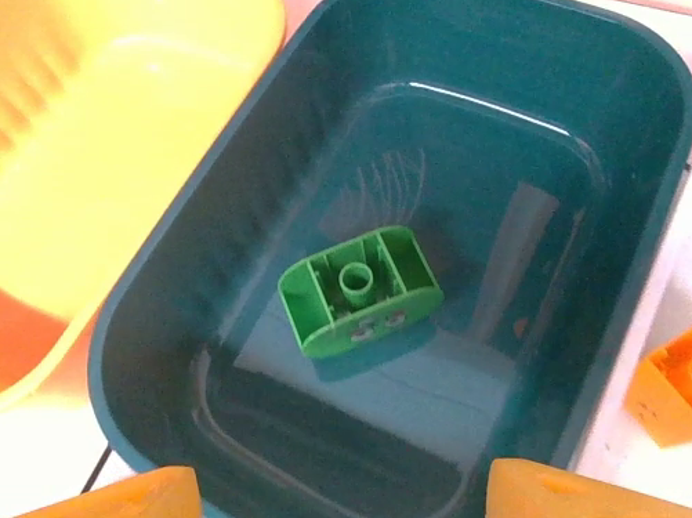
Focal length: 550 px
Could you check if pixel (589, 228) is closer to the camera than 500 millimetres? yes
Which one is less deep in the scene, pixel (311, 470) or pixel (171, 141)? pixel (311, 470)
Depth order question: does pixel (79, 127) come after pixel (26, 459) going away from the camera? yes
